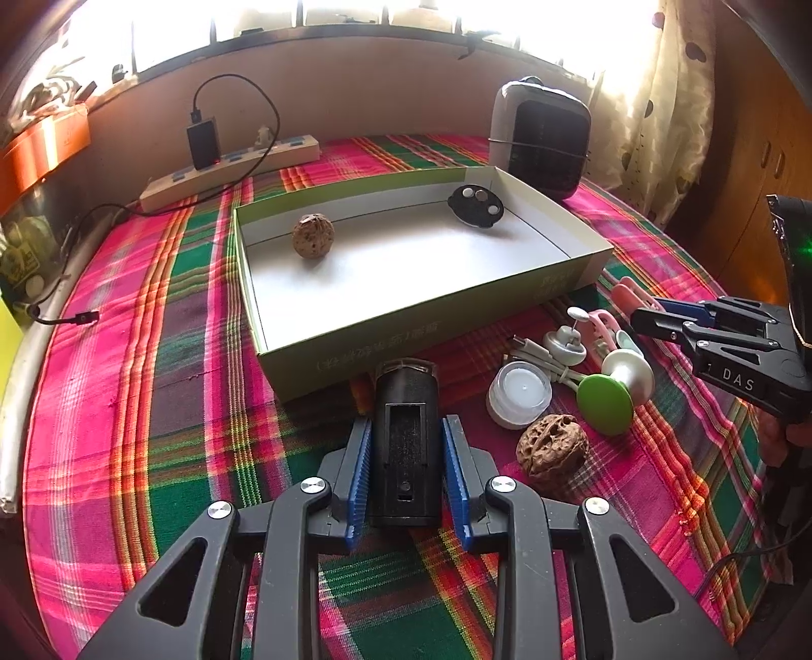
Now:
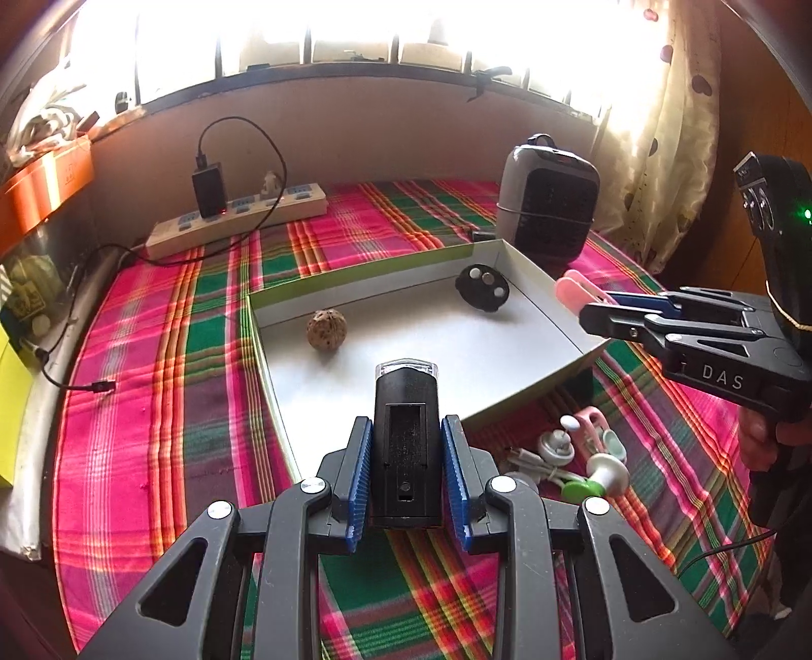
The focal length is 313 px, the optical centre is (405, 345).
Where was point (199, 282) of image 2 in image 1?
[190, 221]
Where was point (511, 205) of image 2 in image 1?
[502, 136]
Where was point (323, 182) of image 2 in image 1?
[316, 135]
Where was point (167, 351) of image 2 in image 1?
[152, 278]
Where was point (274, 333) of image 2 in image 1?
[260, 248]
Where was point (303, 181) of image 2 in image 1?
[296, 134]
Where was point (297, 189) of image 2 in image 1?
[290, 139]
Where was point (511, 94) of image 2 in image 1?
[503, 53]
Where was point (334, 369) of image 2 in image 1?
[320, 273]
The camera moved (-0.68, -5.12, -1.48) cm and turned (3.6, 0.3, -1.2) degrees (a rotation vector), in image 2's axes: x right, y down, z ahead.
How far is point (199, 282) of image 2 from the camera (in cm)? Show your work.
Match in image 1: (190, 221)
Lens distortion: too large to triangulate
Depth by eye ≈ 27.0 cm
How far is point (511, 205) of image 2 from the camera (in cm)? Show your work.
Match in image 1: (502, 136)
Lens distortion: too large to triangulate
Depth by eye ≈ 28.6 cm
